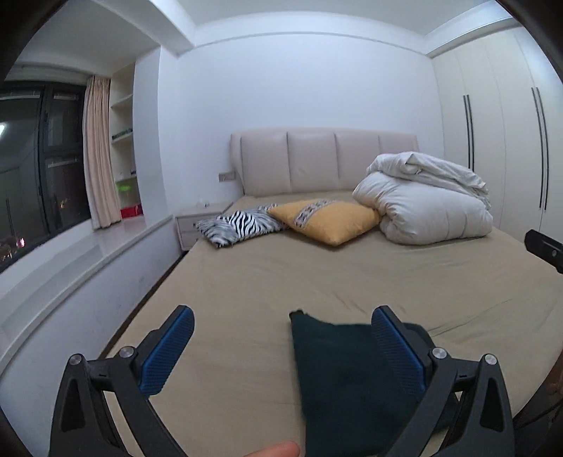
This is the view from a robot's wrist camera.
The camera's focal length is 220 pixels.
Comparing pixel <219, 236> with pixel <228, 422>, the nearer to the camera is pixel <228, 422>.
In this image, the depth of pixel <137, 130> is roughly 1.46 m.
Of pixel <166, 80> and pixel <431, 129>, the one with the larger depth is pixel <431, 129>.
From the viewpoint of this photo, pixel <433, 277> is 0.52 m away.
Seen from the camera, pixel <318, 85> lies at a depth of 1.65 m.
A string stretched from pixel <318, 85> to pixel <166, 80> would measure 1.50 m.
